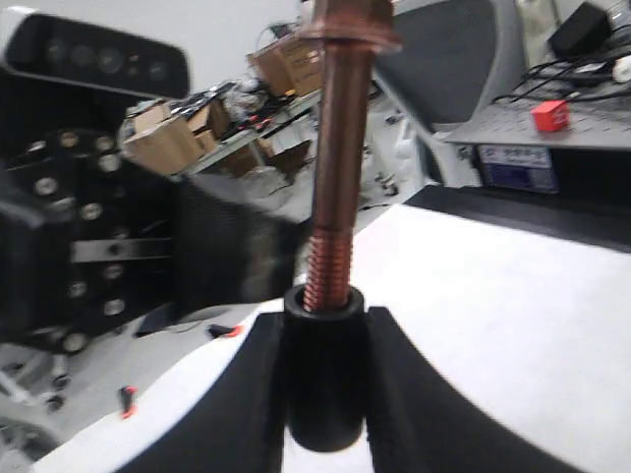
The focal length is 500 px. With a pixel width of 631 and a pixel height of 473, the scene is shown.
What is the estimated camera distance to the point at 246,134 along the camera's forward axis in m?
2.509

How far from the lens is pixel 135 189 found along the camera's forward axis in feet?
0.603

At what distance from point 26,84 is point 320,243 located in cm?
14.3

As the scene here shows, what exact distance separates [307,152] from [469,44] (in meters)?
2.016

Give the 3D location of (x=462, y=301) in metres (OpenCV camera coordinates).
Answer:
(0.162, 0.072, 0.554)

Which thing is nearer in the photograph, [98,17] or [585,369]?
[585,369]

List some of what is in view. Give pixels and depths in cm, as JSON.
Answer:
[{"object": "black sleeve", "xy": [323, 382], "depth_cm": 10.7}, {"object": "copper bolt", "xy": [338, 156], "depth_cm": 9.7}]

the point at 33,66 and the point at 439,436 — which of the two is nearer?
the point at 439,436

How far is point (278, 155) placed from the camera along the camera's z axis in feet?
10.401

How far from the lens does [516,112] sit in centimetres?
78.3

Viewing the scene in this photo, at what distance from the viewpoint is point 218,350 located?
2.270ft

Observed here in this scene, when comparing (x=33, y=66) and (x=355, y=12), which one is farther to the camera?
(x=33, y=66)

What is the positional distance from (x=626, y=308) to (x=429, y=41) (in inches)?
35.34

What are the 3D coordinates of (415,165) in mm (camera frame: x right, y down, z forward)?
(329, -234, 1624)

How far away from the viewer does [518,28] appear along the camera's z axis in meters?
1.020

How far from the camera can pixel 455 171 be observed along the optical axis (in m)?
1.372

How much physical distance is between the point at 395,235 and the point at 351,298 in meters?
0.656

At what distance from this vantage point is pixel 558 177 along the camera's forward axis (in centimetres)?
67.6
